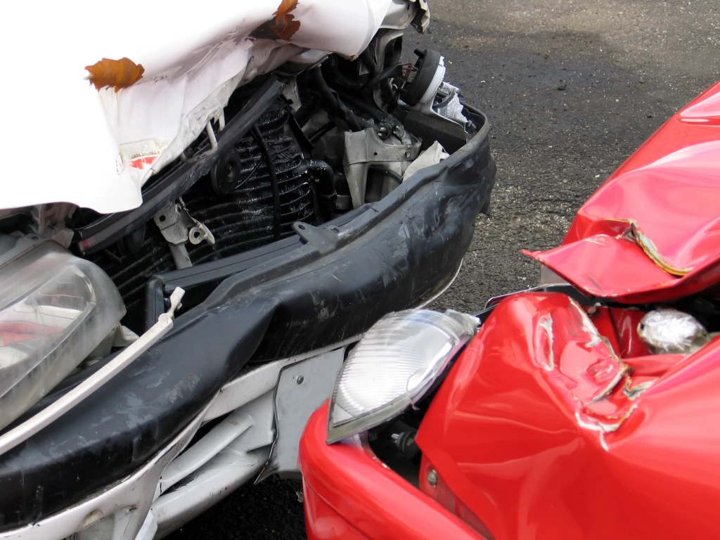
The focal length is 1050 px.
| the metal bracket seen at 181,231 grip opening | 0.08 m |
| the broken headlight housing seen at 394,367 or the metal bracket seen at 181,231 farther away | the metal bracket |
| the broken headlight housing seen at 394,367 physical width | 0.13 m |
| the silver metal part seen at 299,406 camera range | 1.89 m |
